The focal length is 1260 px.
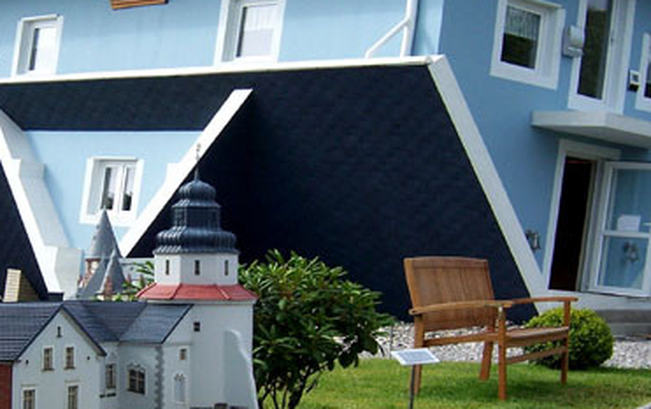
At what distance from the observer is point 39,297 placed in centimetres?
2087

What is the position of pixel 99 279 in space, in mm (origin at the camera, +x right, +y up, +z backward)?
(-2048, -683, -11315)

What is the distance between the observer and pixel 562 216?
74.6 feet

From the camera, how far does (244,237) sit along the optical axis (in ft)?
62.4

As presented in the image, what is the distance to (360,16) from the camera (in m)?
17.2

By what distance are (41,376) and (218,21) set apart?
12.2 metres

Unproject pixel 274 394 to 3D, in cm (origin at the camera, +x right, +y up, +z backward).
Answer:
(-42, -155, -1033)

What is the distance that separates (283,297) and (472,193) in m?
6.93

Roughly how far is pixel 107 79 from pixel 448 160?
5299 mm

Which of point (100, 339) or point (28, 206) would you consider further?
point (28, 206)

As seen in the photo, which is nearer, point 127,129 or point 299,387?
point 299,387

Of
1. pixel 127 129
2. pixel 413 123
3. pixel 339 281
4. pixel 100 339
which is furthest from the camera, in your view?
pixel 127 129

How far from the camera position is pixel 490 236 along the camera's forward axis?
56.6ft

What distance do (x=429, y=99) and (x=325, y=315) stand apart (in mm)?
5904

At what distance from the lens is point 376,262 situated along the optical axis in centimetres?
1813

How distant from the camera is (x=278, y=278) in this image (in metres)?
10.4

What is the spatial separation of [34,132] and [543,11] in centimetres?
819

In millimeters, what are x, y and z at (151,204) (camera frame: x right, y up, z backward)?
(-2504, 3, -18119)

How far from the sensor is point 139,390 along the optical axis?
28.8 ft

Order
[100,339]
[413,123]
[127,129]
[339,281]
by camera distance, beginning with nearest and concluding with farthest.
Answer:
[100,339]
[339,281]
[413,123]
[127,129]

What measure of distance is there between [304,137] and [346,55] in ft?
4.08

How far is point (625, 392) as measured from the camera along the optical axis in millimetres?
13070

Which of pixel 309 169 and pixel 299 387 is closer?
pixel 299 387
